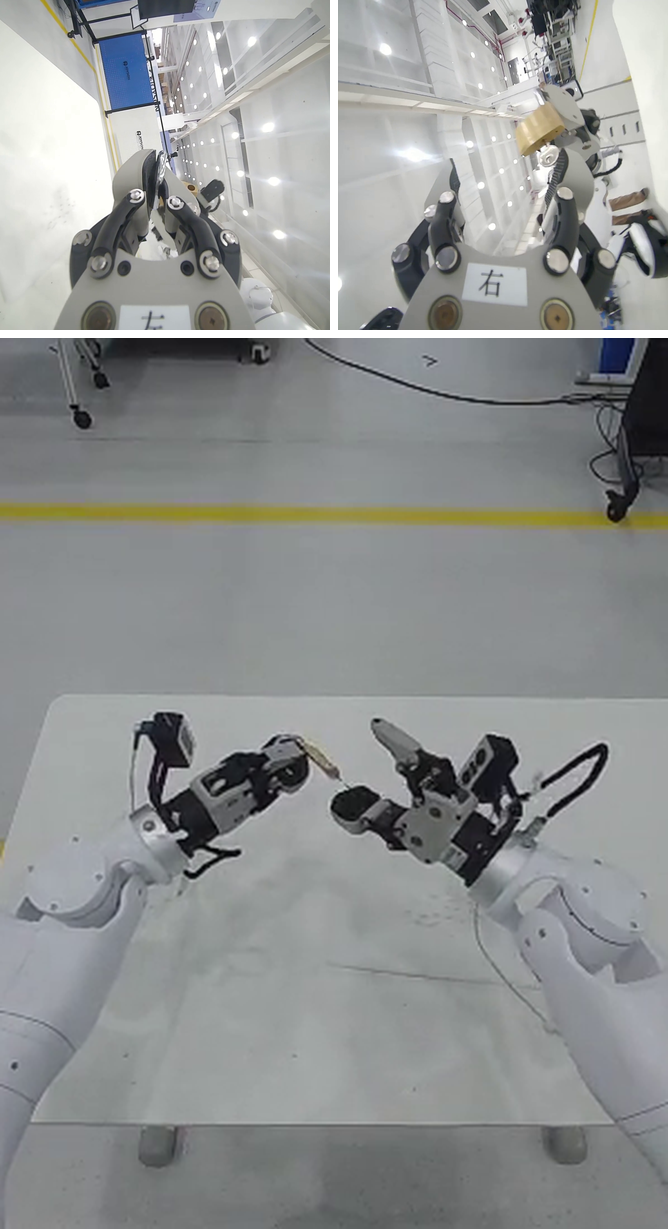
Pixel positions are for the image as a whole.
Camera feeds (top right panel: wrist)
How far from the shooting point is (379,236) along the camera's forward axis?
2592 millimetres

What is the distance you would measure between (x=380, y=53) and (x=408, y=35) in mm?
1048

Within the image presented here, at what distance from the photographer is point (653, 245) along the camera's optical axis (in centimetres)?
129.6

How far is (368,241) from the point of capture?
7.988 ft

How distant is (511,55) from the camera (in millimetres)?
6267

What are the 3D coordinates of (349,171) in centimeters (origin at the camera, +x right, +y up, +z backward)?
(-253.5, -11.5, -223.3)

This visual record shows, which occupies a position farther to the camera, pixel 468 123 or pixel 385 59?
pixel 468 123

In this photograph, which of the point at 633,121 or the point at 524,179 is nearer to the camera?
the point at 633,121

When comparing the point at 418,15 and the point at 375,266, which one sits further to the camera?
the point at 418,15

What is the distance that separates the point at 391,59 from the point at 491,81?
12.268 feet

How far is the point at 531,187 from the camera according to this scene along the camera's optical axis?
743.5 centimetres

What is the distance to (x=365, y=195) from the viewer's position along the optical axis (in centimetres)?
245.3

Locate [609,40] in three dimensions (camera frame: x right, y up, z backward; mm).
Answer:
(1632, 1903, -2114)

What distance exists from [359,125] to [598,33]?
14.782 ft

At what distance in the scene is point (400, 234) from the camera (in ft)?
9.563

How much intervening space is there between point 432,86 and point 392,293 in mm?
4604

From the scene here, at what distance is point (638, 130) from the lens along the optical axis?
138.2 centimetres
